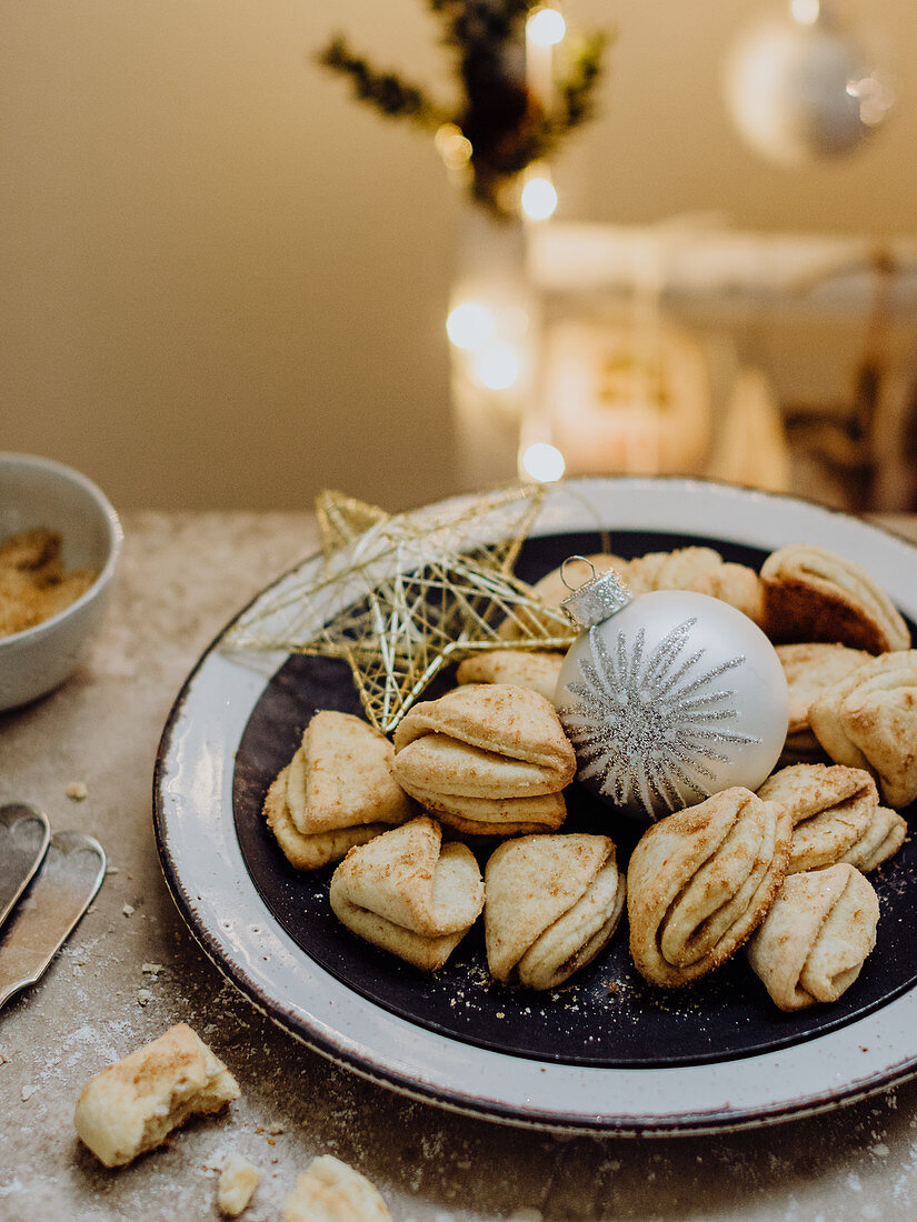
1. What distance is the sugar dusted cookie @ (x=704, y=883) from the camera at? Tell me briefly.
44.8 centimeters.
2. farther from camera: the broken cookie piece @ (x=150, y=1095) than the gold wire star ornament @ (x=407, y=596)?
No.
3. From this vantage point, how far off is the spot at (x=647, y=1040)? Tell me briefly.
44.1 centimeters from the camera.
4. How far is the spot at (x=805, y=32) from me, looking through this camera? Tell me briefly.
Approximately 75.1 centimeters.
